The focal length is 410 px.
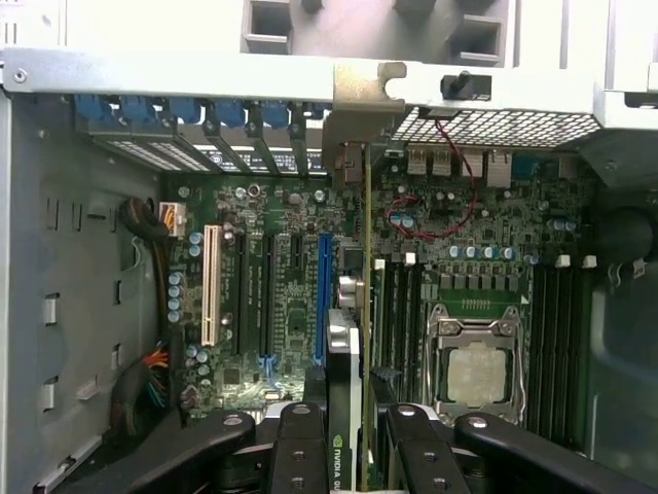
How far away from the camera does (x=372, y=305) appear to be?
0.301m

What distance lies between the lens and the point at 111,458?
20.9 cm

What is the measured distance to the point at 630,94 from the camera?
17.2cm

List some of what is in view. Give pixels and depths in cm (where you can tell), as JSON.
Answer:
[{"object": "motherboard", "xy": [279, 268], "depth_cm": 30.2}, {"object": "gpu", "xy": [355, 340]}]

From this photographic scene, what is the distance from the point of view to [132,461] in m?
0.082

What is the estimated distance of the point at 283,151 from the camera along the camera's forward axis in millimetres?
225

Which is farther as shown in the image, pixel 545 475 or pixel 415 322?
pixel 415 322

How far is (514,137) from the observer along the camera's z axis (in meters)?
0.247

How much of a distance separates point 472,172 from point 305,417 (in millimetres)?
225

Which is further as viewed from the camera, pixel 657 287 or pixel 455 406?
pixel 455 406

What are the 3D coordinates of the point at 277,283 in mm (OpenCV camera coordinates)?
(-38, 24, 302)

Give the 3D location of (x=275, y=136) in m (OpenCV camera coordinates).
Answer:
(-0.026, -0.056, 0.196)

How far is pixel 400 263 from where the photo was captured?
29.8cm

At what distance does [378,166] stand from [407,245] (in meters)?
0.062

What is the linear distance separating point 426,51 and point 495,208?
13.5cm

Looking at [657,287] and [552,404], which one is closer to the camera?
[657,287]

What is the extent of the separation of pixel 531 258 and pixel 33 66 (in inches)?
12.22

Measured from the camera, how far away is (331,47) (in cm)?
31.7
